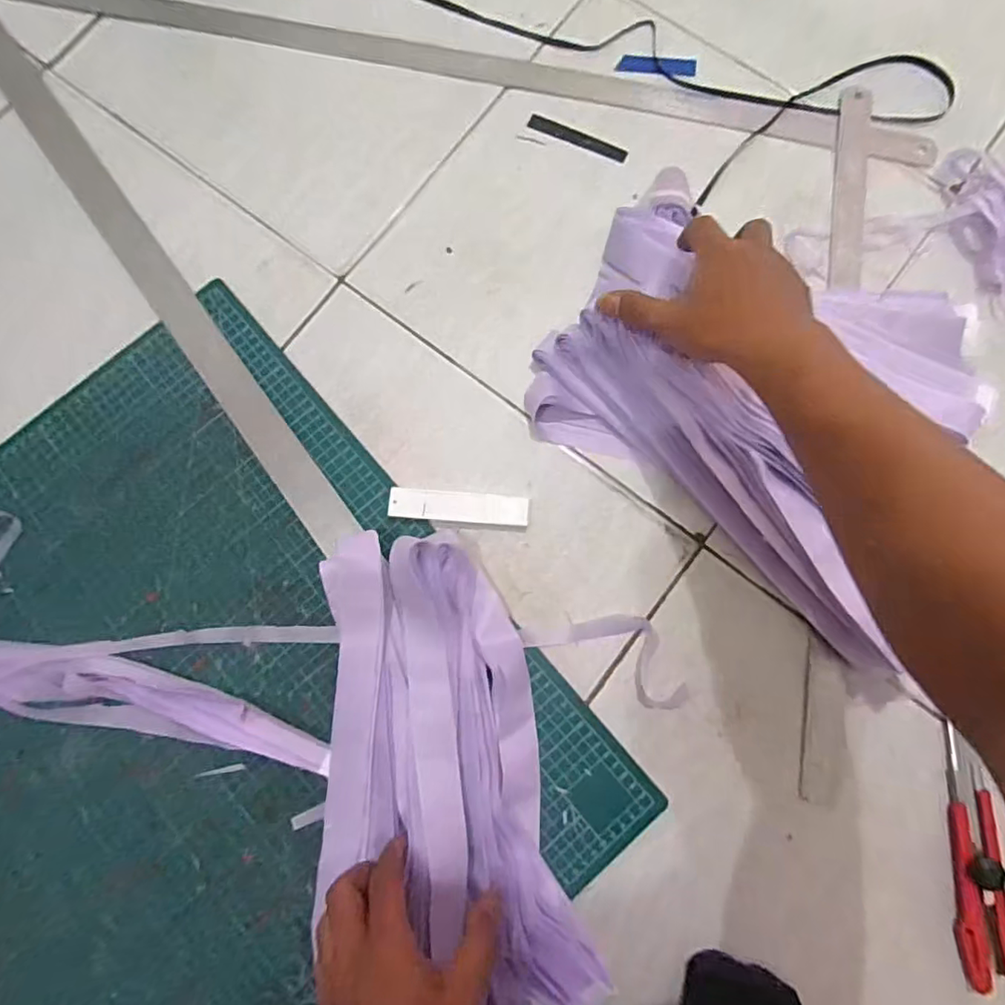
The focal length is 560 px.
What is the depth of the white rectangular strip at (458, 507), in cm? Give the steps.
Edges: (388, 502), (529, 512)
True size ≈ 12.0 cm
Size in the image = √((529 − 388)² + (512 − 502)²) = 141 px
Depth = focal length × true size / size in the image = 560 × 12.0 / 141 = 47.7 cm
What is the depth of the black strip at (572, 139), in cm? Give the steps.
Edges: (528, 120), (626, 157)
True size ≈ 10.0 cm
Size in the image = √((626 − 528)² + (157 − 120)²) = 105 px
Depth = focal length × true size / size in the image = 560 × 10.0 / 105 = 53.3 cm
